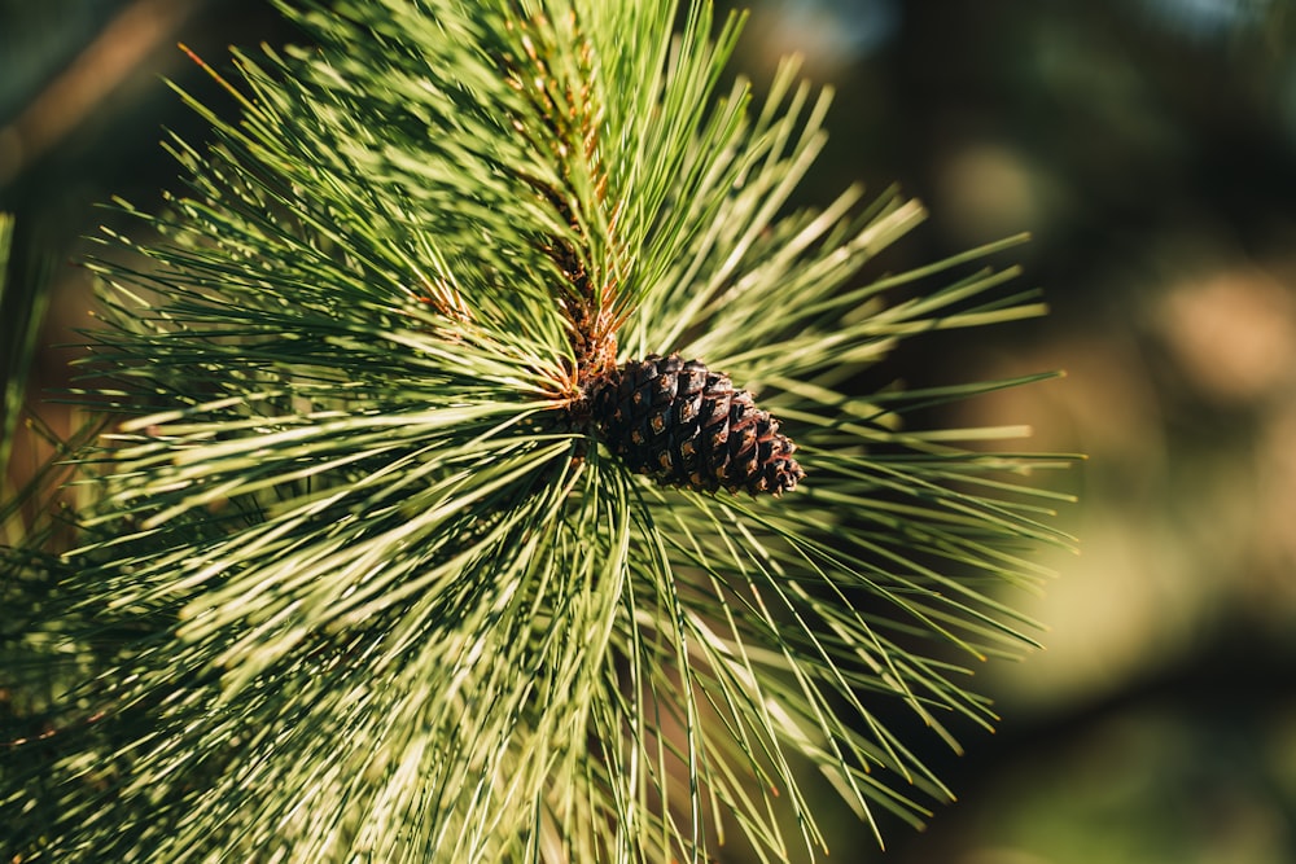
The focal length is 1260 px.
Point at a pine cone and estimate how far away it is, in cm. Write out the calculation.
Pixel: (692, 429)
Opposite edges: (591, 387), (804, 476)
Size in pixels = √((804 - 591)² + (476 - 387)²) = 231 px
Actual size ≈ 6.2 cm
Depth = focal length · actual size / size in pixels = 1260 · 6.2 / 231 = 33.8 cm
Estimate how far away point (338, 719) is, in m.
0.322
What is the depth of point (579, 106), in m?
0.315
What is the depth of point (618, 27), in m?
0.314
